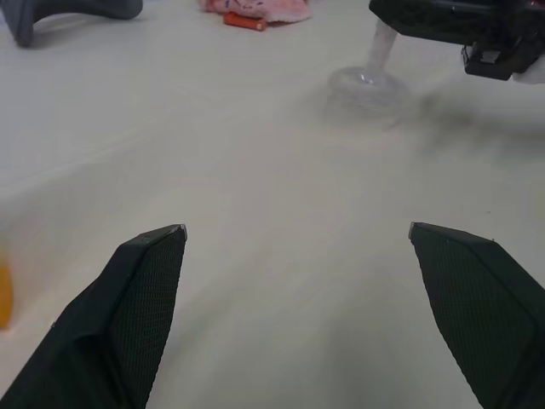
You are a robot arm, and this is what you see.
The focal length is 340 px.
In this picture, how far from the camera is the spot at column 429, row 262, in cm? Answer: 9.3 cm
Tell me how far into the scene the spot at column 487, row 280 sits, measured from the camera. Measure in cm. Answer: 6.9 cm
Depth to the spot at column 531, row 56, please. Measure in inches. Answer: 8.0 in
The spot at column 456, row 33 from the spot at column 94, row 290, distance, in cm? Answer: 23.9 cm
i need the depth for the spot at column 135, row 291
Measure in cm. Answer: 6.7 cm
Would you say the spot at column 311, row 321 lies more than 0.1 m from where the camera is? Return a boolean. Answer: true
